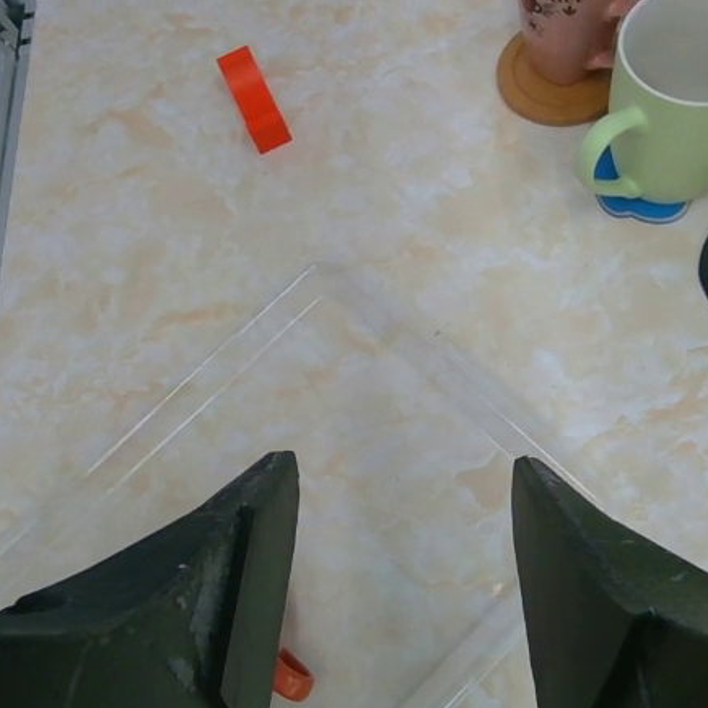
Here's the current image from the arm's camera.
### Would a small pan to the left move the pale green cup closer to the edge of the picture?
yes

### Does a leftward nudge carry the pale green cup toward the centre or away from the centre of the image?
toward the centre

